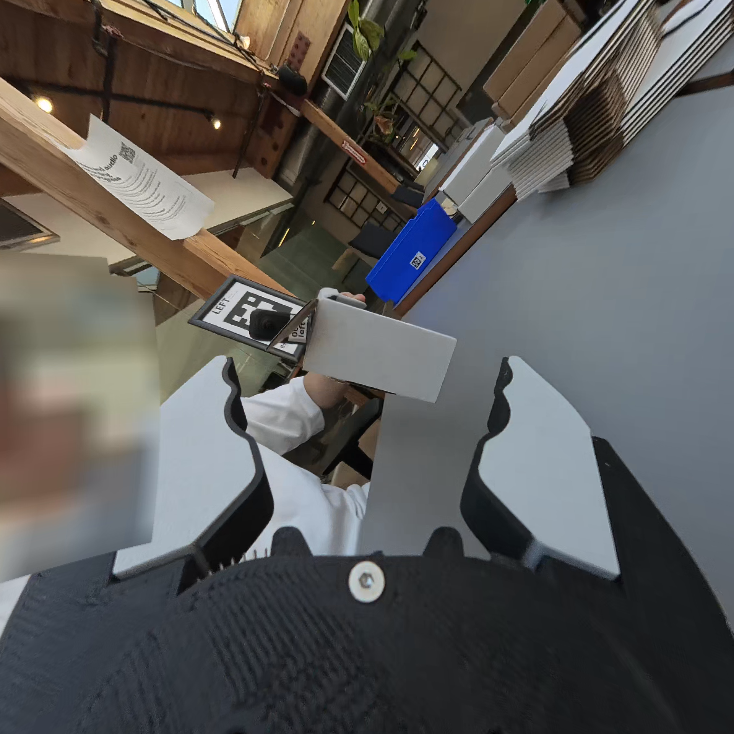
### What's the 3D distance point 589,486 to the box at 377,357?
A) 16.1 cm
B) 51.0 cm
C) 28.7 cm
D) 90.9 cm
A

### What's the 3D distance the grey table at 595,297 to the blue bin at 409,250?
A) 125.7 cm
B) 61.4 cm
B

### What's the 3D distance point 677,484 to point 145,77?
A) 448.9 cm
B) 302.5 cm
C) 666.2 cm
A

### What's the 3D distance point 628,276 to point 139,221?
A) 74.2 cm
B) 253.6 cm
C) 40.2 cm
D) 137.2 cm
D

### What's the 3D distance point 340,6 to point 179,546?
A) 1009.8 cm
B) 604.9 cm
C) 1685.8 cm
B

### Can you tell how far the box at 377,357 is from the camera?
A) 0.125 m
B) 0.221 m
B

